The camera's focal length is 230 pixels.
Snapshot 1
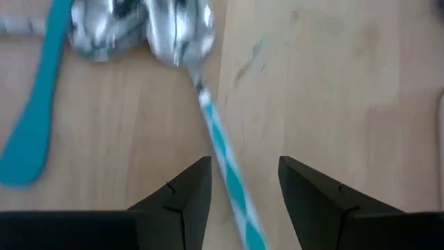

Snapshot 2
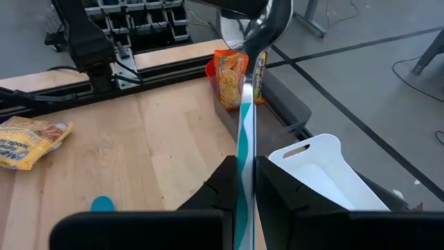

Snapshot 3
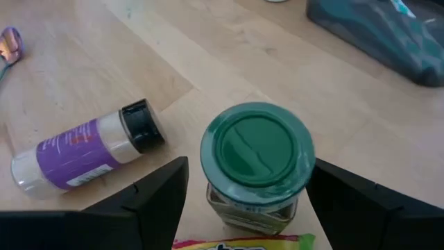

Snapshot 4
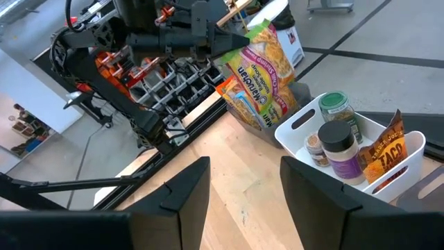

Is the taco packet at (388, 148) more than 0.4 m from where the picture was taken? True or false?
False
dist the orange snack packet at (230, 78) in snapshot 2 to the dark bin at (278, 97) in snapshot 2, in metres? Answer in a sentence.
A string stretched from the orange snack packet at (230, 78) in snapshot 2 to the dark bin at (278, 97) in snapshot 2 would measure 0.117 m.
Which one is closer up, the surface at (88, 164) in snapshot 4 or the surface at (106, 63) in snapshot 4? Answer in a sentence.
Of the surface at (88, 164) in snapshot 4 and the surface at (106, 63) in snapshot 4, the camera is closer to the surface at (106, 63) in snapshot 4.
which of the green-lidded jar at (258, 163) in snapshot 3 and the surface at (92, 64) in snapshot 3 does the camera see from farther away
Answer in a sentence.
Of the pair the green-lidded jar at (258, 163) in snapshot 3 and the surface at (92, 64) in snapshot 3, the one farther out is the surface at (92, 64) in snapshot 3.
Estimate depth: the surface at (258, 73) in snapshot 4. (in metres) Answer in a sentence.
The camera is separated from the surface at (258, 73) in snapshot 4 by 0.433 m.
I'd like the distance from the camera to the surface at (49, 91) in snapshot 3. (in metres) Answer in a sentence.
Measured from the camera, the surface at (49, 91) in snapshot 3 is 0.273 m away.
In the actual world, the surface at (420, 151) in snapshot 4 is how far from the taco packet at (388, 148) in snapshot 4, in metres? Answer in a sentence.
Measured in 3D, the distance from the surface at (420, 151) in snapshot 4 to the taco packet at (388, 148) in snapshot 4 is 0.034 m.
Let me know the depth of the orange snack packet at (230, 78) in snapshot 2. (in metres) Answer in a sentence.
As far as I can tell, the orange snack packet at (230, 78) in snapshot 2 is 0.474 m from the camera.
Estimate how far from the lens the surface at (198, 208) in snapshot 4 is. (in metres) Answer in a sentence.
The depth of the surface at (198, 208) in snapshot 4 is 0.080 m.
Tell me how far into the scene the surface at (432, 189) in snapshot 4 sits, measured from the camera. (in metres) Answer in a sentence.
As far as I can tell, the surface at (432, 189) in snapshot 4 is 0.259 m from the camera.
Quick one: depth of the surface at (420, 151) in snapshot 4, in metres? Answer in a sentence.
Relative to the camera, the surface at (420, 151) in snapshot 4 sits at a depth of 0.273 m.
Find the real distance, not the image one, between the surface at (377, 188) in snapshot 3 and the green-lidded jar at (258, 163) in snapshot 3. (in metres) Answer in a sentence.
The vector from the surface at (377, 188) in snapshot 3 to the green-lidded jar at (258, 163) in snapshot 3 has a length of 0.038 m.
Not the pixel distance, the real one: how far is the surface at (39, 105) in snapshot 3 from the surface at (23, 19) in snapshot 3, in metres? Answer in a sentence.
The surface at (39, 105) in snapshot 3 and the surface at (23, 19) in snapshot 3 sit about 0.223 m from each other.
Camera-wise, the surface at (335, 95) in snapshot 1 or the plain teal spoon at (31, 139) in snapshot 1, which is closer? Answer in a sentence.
Of the two, the surface at (335, 95) in snapshot 1 and the plain teal spoon at (31, 139) in snapshot 1, the one nearest the camera is the plain teal spoon at (31, 139) in snapshot 1.
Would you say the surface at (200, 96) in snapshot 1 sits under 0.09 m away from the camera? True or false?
False
